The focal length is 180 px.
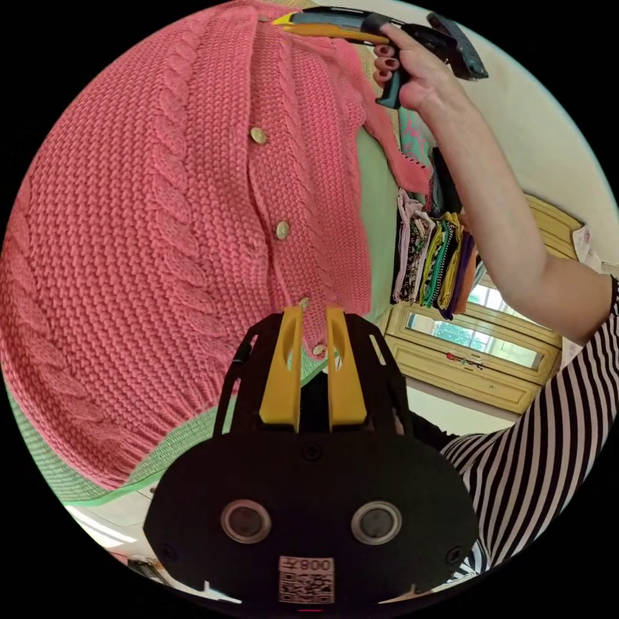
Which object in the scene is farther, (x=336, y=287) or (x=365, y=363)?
(x=336, y=287)

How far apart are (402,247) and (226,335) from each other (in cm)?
53.8

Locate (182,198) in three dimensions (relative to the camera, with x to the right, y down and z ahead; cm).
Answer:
(-7.7, -6.9, 7.8)

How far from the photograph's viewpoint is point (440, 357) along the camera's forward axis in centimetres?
112.6

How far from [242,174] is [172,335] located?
0.395 feet

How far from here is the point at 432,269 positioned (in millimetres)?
483

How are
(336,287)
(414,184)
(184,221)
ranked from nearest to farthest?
1. (184,221)
2. (336,287)
3. (414,184)

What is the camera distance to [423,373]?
1219mm

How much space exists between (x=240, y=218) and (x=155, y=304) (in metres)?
0.08

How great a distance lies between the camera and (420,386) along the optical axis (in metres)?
1.24

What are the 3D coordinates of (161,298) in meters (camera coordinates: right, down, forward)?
(-0.091, -0.010, 0.088)

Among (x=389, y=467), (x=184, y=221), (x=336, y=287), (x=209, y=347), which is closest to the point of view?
(x=389, y=467)

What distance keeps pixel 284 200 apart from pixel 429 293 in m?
0.54

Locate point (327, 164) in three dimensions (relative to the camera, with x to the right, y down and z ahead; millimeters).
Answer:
(17, -162, 156)

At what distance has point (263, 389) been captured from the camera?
7.2 centimetres

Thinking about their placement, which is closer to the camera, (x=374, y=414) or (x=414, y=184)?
(x=374, y=414)

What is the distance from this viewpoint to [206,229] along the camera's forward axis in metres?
0.10

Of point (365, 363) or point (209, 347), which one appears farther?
point (209, 347)

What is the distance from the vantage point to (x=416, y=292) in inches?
20.49

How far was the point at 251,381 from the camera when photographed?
7.4 centimetres

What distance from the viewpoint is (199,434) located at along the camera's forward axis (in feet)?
0.42

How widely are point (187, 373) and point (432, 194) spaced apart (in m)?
0.94

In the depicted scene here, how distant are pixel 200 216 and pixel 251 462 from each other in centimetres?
12.8
